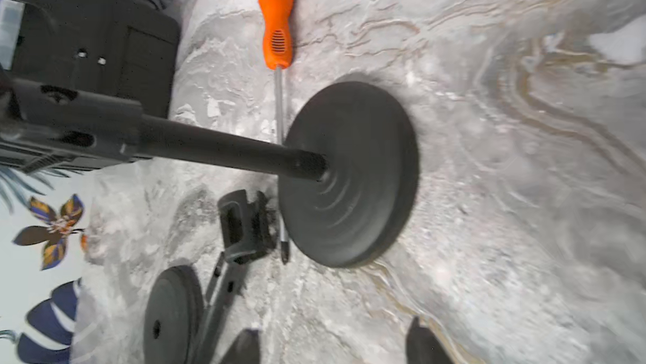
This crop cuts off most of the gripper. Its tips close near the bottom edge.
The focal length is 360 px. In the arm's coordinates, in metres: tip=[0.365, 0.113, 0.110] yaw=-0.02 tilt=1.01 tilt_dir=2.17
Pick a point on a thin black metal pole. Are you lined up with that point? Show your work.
Thin black metal pole: pixel (173, 140)
Spot straight below the gripper: (486, 315)
Error right in the picture ≈ -0.082 m
Error up in the picture ≈ 0.068 m
Picture right, in the arm's axes = (cos(yaw), sin(yaw)) = (cos(-0.02), sin(-0.02)) = (1.000, -0.020)
Picture up, in the arm's axes = (-sin(yaw), cos(yaw)) = (0.020, 1.000)
Move = error right × picture right + error up × picture up = -0.082 × (1.000, -0.020) + 0.068 × (0.020, 1.000) = (-0.081, 0.070) m
Goal = tip + move = (0.365, 0.113) + (-0.081, 0.070) = (0.284, 0.183) m
Distance to move = √((-0.081)² + 0.070²) = 0.107 m
Lined up (within 0.02 m)? 0.107 ≥ 0.02, so no
